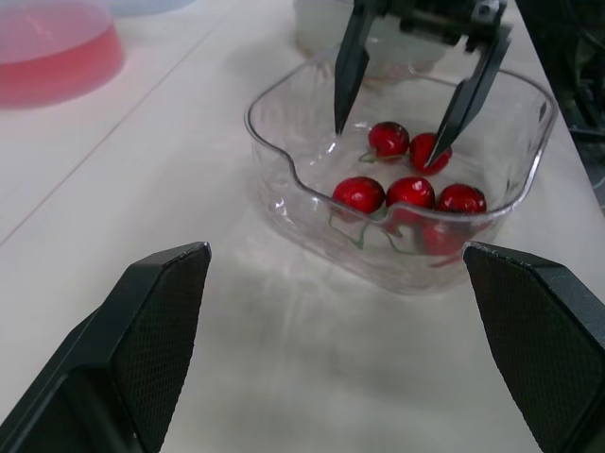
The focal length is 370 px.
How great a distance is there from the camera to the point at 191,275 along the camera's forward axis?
8.7 centimetres

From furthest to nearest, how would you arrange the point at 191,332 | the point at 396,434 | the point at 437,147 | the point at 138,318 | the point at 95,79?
the point at 95,79 > the point at 437,147 > the point at 396,434 > the point at 191,332 > the point at 138,318

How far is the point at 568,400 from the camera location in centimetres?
6.3

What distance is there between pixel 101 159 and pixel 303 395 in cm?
24.5

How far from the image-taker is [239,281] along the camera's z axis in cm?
22.2

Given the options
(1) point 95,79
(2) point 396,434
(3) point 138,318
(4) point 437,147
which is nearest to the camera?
(3) point 138,318

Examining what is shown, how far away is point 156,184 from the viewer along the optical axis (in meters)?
0.28

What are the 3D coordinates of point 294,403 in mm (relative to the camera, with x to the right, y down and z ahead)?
(-4, 83, 174)

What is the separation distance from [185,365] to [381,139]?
0.812 feet

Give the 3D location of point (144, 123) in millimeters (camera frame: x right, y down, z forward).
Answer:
(-145, -96, 337)

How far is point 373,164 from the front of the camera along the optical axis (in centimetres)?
29.4

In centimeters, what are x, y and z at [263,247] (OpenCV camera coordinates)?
(-2.6, 1.3, 24.0)

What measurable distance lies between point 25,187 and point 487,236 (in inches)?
13.01

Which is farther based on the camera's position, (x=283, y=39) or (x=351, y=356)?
(x=283, y=39)

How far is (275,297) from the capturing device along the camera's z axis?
0.21 m

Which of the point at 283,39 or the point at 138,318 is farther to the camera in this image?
the point at 283,39

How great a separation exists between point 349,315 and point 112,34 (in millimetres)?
393

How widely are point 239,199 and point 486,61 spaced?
0.569 feet

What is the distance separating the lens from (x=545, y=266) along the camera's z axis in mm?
75

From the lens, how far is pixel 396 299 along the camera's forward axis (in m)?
0.21

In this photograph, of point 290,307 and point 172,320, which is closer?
point 172,320

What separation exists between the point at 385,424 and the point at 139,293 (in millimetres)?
144

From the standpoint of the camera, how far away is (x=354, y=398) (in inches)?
6.94
